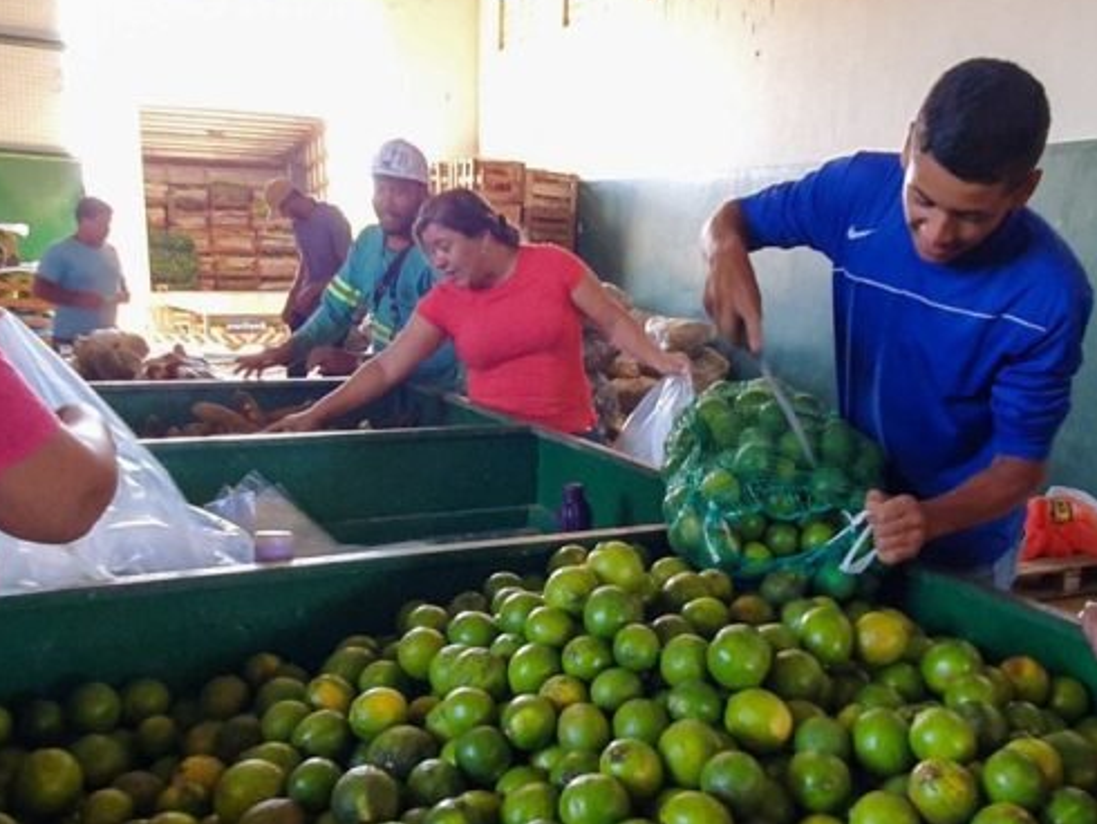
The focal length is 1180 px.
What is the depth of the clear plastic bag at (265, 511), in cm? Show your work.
Endpoints: (246, 474), (327, 555)
True size ≈ 30.5 cm
Size in the image = √((327 - 246)² + (555 - 474)²) = 115 px
Depth = focal length · true size / size in the image = 1180 · 30.5 / 115 = 313.0 cm
